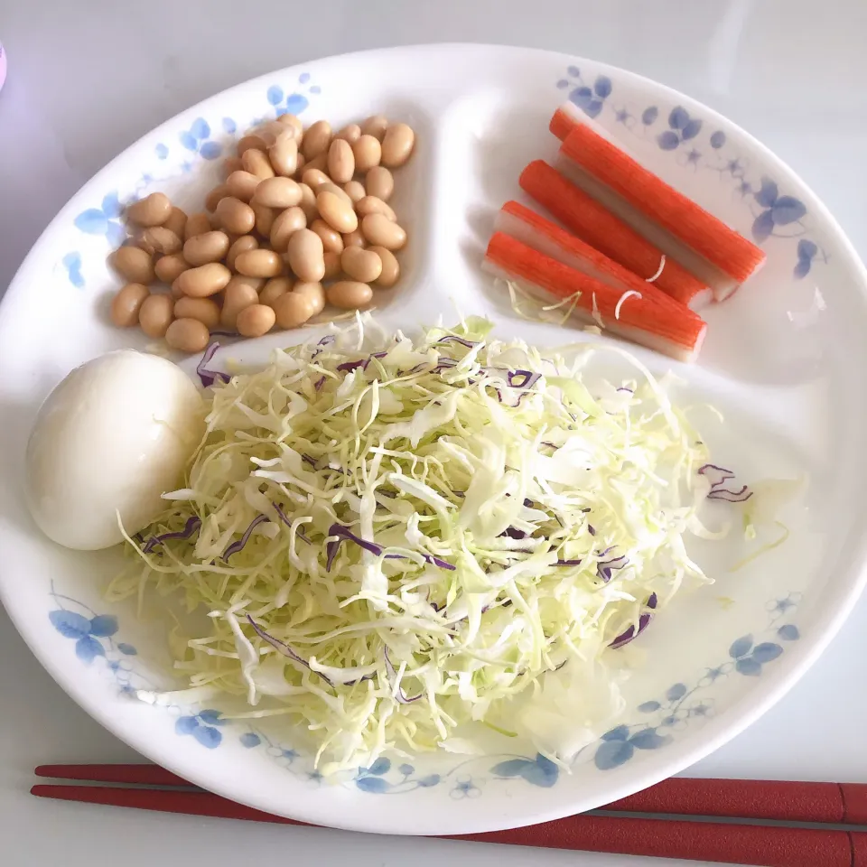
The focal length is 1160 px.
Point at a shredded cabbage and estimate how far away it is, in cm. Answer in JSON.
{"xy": [425, 539], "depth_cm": 27.2}
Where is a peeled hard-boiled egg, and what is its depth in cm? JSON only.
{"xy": [111, 447], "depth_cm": 29.2}
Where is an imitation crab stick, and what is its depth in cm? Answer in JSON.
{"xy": [601, 299], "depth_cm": 35.3}
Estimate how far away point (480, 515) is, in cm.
27.6
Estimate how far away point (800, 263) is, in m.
0.343
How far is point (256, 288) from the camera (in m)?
0.355
